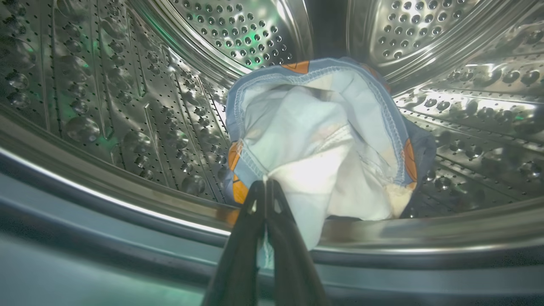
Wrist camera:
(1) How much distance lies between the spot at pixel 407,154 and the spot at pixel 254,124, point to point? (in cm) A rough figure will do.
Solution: That's roughly 11 cm.
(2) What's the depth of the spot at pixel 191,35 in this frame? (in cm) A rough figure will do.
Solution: 32 cm.
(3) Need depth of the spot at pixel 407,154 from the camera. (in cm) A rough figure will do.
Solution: The spot at pixel 407,154 sits about 14 cm away.
